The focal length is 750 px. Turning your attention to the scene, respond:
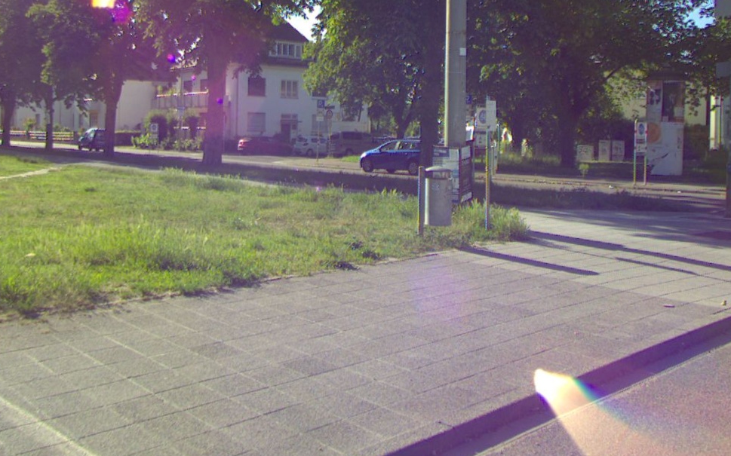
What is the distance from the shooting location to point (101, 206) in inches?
503

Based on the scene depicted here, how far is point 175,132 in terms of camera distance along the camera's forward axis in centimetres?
6013

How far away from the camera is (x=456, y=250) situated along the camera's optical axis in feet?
30.5

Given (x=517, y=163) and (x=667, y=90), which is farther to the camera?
(x=517, y=163)

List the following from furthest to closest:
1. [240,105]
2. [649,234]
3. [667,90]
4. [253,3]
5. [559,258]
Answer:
[240,105] > [667,90] > [253,3] > [649,234] > [559,258]

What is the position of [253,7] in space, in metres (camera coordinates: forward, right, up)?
(27.12, -4.17, 7.90)

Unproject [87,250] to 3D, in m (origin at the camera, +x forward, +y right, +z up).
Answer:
(7.73, -2.96, -0.25)

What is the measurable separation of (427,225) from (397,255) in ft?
5.60

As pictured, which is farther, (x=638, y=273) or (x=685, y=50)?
(x=685, y=50)

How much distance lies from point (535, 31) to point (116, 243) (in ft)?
36.4

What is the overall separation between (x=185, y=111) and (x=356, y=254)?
49271 millimetres

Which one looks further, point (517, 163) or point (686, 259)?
point (517, 163)

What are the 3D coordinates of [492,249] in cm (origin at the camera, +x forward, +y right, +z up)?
(939, 149, -24)

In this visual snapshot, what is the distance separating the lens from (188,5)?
23.9 metres

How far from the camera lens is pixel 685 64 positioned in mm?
32365

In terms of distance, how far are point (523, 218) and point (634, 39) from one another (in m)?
24.1

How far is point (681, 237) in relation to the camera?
38.0 feet

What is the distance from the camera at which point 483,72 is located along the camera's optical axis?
33.4 meters

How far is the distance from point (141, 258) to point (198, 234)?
4.86 feet

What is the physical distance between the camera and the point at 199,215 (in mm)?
10828

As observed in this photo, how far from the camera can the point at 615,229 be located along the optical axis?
12170 mm

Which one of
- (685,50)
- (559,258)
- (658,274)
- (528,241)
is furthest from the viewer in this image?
(685,50)

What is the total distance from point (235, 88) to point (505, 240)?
50.5 metres
